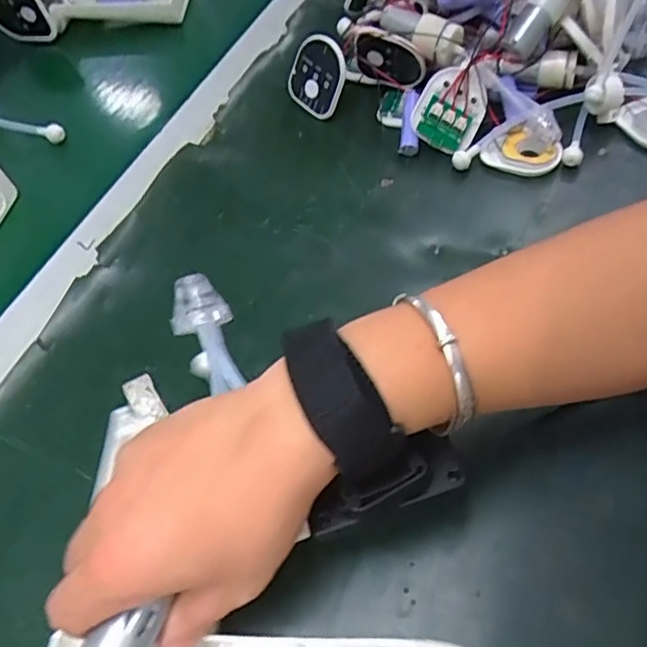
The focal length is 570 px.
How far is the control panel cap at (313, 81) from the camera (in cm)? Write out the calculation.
Endpoints: (331, 37), (306, 111)
Real size ≈ 6.3 cm
Size in the image = √((331 - 306)² + (111 - 37)²) = 78 px
Depth = focal length × real size / size in the image = 570 × 6.3 / 78 = 46.0 cm
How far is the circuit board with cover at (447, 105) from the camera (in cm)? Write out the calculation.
Endpoints: (450, 66), (450, 155)
Real size ≈ 6.6 cm
Size in the image = 155 - 66 = 89 px
Depth = focal length × real size / size in the image = 570 × 6.6 / 89 = 42.3 cm
